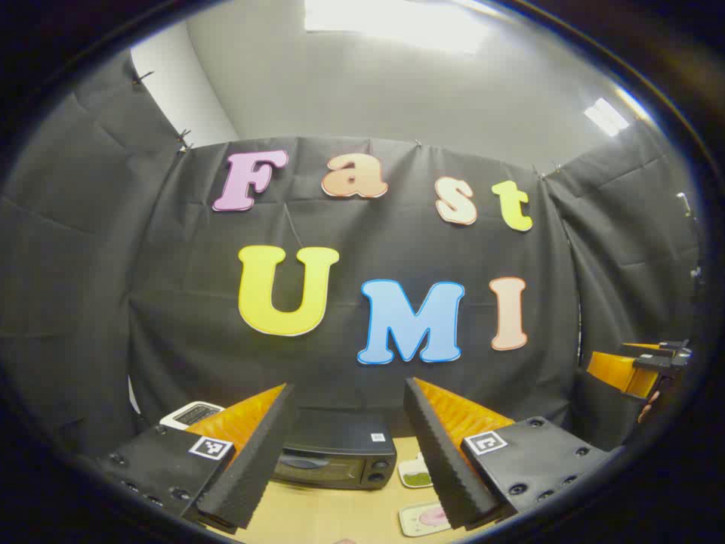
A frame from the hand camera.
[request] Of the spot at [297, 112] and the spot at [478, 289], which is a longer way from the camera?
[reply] spot at [297, 112]
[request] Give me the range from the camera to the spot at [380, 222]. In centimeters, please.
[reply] 85.3
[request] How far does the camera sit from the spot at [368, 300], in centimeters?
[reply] 79.1
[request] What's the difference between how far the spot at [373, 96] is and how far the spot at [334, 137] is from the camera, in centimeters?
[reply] 75.4
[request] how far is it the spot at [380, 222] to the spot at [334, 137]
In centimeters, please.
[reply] 55.4
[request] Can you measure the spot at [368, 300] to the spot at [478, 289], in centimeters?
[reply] 42.6
